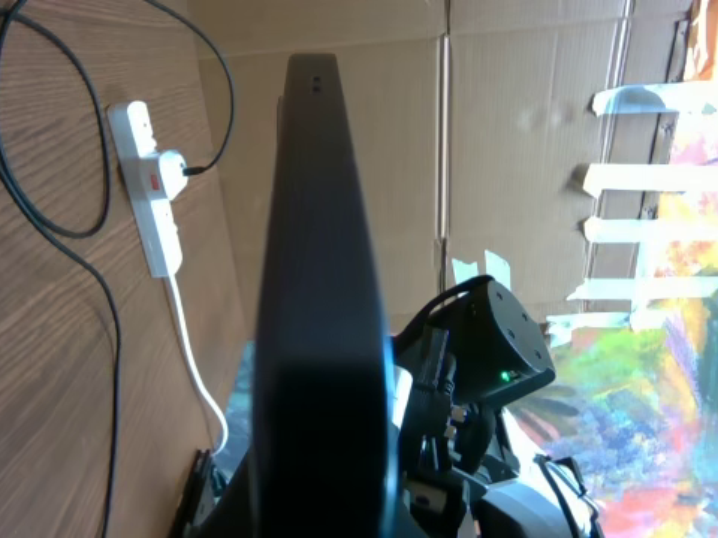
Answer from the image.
Prompt: Quick one: depth of pixel column 679, row 60?
Response: Around 35.8 inches.

Prompt: which one closer to camera, the phone near column 319, row 284 or pixel column 696, row 308?
Response: The phone near column 319, row 284.

Prompt: Tell me if pixel column 326, row 236 is beyond 7 inches from the camera. Write 1 for yes and 0 for no.
Response: 0

Prompt: How much depth separates pixel column 36, row 33 from pixel column 124, row 124?
Response: Around 4.6 inches.

Prompt: Let me know the depth of pixel column 226, row 384.
Response: Around 34.9 inches.

Prompt: Please report the distance between the lens and pixel column 207, row 437.
Response: Around 29.3 inches.

Prompt: How distant is the phone near column 319, row 284 from pixel column 36, row 33?
Response: Around 18.0 inches.

